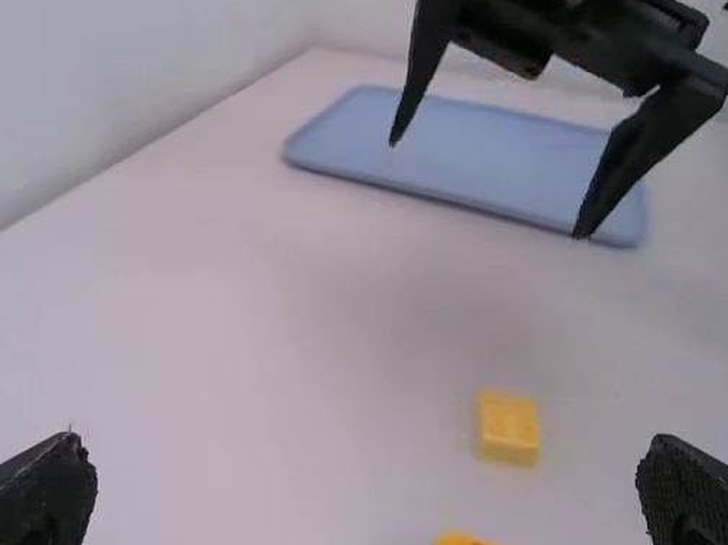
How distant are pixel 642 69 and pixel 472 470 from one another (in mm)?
222

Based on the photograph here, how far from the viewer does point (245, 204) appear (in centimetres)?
52.8

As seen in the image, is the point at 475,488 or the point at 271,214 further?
the point at 271,214

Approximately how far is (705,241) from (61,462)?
59.7 cm

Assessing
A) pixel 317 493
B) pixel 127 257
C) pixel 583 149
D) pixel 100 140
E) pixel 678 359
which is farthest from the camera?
pixel 583 149

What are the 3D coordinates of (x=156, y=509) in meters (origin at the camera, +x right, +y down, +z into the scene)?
(-0.105, 0.120, 0.283)

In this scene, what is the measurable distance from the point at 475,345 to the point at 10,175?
0.419 m

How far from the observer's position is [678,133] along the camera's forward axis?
0.236 metres

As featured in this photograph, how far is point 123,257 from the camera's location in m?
0.446

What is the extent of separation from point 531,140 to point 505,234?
229 mm

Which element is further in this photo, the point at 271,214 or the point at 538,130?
the point at 538,130

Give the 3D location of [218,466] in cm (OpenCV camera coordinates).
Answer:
(-7.9, 10.5, 30.6)

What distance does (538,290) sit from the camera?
0.458 metres

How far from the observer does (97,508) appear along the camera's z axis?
0.281 metres

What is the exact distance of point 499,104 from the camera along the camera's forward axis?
0.793 m

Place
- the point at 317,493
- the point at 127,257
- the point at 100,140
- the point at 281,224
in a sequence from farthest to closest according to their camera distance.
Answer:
the point at 100,140
the point at 281,224
the point at 127,257
the point at 317,493

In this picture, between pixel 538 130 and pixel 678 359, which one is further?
pixel 538 130

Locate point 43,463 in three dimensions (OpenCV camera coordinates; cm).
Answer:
(-4.6, 2.8, 8.1)

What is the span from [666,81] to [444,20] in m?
0.101

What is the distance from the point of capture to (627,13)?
0.767 feet

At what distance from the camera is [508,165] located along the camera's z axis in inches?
24.86

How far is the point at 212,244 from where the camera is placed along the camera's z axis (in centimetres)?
47.1

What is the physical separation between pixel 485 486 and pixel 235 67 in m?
0.656
